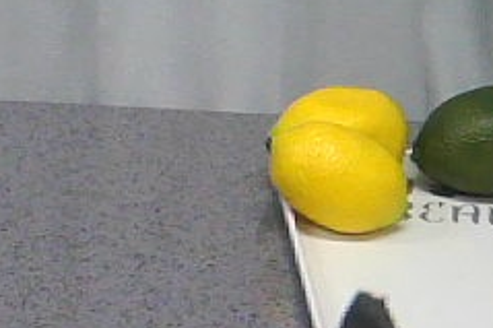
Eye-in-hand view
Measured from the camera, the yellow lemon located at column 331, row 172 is 54.3 cm away.
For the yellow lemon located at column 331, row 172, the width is 7.2 cm.
